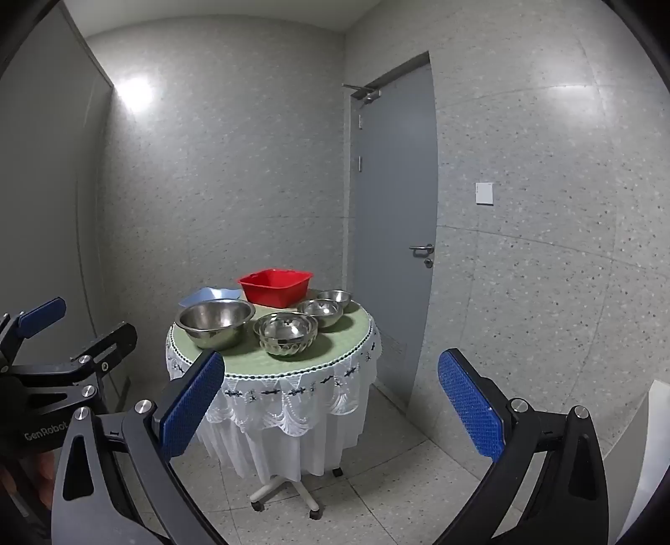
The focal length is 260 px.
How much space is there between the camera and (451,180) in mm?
1060

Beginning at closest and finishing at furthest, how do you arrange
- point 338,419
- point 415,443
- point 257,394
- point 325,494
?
point 257,394
point 338,419
point 325,494
point 415,443

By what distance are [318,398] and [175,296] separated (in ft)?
4.815

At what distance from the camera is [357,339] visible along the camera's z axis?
2.413ft

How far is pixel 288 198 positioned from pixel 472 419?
1.865 metres

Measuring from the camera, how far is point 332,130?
1.822m

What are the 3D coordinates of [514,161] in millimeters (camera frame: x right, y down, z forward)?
(705, -440, 736)

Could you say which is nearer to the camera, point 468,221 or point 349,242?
point 468,221

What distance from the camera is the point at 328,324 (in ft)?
2.538

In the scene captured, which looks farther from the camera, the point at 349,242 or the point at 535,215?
the point at 349,242

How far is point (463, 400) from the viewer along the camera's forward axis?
0.279 feet

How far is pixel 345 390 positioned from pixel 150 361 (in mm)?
1784

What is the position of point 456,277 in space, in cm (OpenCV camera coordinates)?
(57.9, 0.5, 109.9)

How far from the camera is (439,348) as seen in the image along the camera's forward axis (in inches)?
47.32

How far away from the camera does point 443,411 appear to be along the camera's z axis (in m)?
1.156

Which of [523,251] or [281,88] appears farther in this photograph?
[281,88]

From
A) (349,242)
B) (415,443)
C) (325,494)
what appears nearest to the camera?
(325,494)

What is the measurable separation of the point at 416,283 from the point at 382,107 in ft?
3.979

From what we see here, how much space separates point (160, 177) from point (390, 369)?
6.759 feet

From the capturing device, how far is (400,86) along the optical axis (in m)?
1.295

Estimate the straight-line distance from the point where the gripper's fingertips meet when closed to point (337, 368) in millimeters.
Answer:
543

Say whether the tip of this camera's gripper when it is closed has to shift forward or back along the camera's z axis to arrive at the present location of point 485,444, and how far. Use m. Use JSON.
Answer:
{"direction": "back", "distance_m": 0.066}

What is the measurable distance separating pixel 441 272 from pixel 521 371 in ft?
1.996

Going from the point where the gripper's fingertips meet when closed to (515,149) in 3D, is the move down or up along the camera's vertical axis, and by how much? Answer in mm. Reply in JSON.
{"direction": "up", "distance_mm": 523}

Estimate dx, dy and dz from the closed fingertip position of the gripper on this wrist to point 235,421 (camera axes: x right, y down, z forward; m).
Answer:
(-0.246, 0.336, 0.429)

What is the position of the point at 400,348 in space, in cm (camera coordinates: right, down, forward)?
(44.8, 45.9, 157.5)

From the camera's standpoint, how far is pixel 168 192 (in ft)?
4.706
